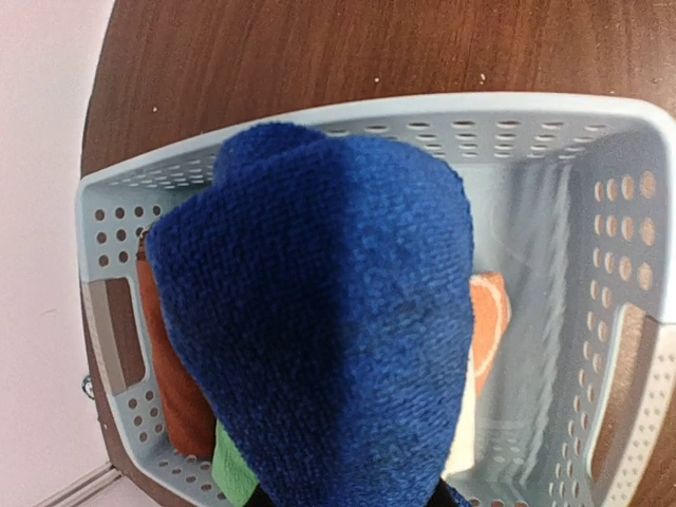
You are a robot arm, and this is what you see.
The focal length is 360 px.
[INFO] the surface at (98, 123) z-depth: 286 millimeters
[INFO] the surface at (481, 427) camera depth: 189 millimeters
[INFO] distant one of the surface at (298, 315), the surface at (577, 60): the surface at (577, 60)
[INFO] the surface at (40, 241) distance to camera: 307 millimeters
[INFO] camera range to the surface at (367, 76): 183 millimeters
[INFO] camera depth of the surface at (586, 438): 139 millimeters
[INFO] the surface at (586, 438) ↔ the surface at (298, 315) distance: 176 millimeters
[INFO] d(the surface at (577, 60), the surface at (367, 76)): 118 millimeters
